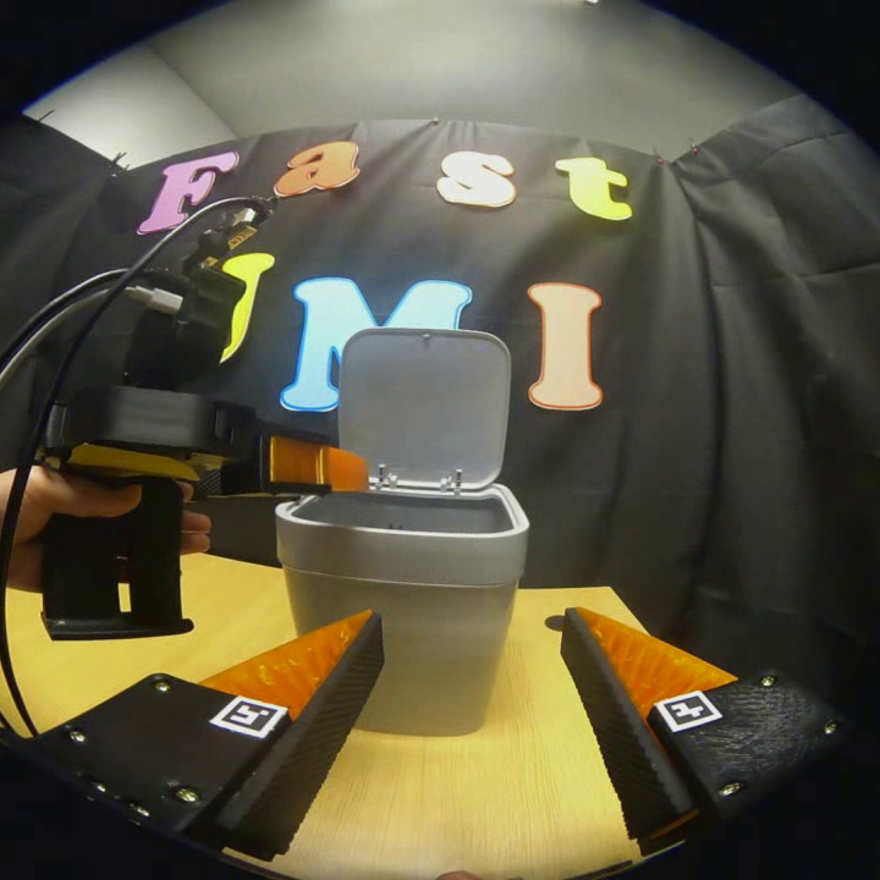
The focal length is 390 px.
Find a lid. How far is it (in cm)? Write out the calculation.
Position in the image: (421, 377)
Endpoints: (339, 405), (507, 412)
Apparent span = √((507 − 339)² + (412 − 405)²) = 168 px
Real span ≈ 19.7 cm
Depth = focal length × real span ÷ apparent span = 390 × 19.7 ÷ 168 = 45.7 cm
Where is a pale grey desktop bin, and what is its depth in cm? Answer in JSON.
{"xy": [405, 548], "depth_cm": 25.6}
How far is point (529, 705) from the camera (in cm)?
37.7
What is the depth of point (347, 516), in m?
0.44
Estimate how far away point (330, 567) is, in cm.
25.8
